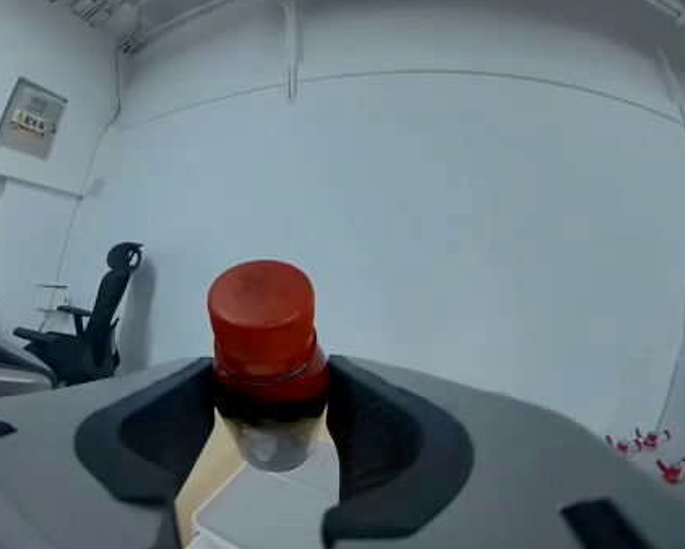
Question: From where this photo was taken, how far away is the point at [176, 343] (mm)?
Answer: approximately 1152mm

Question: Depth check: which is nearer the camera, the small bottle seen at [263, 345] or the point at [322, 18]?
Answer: the small bottle seen at [263, 345]

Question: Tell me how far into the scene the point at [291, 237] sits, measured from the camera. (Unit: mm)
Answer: approximately 1045mm

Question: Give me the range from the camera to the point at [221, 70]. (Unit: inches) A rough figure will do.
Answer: approximately 43in

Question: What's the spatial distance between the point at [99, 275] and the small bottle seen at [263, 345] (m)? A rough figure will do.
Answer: approximately 2.10m

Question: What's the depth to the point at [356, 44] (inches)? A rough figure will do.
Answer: approximately 39in

